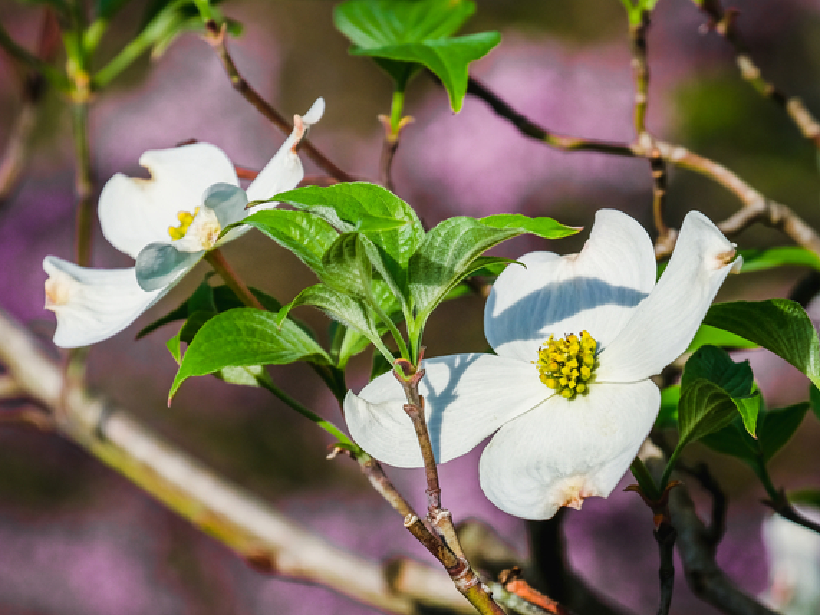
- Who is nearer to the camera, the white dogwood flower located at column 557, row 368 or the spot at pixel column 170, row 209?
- The white dogwood flower located at column 557, row 368.
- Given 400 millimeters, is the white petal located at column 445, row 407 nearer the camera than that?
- Yes.
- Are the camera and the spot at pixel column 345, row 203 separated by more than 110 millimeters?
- Yes.
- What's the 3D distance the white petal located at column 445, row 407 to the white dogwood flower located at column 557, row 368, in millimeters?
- 25 millimeters.
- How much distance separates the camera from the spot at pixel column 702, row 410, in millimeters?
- 226 millimeters.
